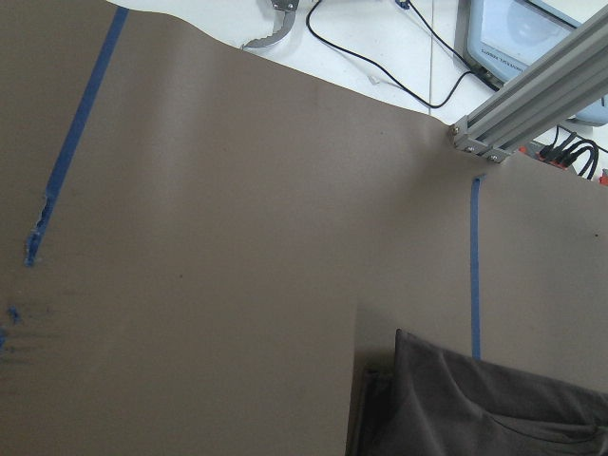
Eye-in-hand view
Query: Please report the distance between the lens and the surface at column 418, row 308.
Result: 42.5 centimetres
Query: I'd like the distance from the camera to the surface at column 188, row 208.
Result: 37.7 centimetres
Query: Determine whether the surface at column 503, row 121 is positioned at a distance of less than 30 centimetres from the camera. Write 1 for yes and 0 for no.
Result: 0
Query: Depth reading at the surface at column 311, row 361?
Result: 37.2 centimetres
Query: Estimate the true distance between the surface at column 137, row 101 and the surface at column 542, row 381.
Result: 47.4 centimetres
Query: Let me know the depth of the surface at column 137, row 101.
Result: 39.1 centimetres
